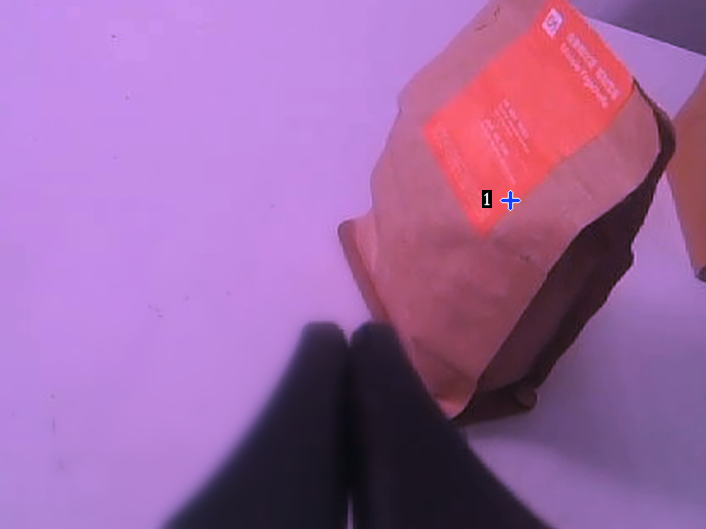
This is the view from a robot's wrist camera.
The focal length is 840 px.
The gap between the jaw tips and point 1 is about 0.222 m.
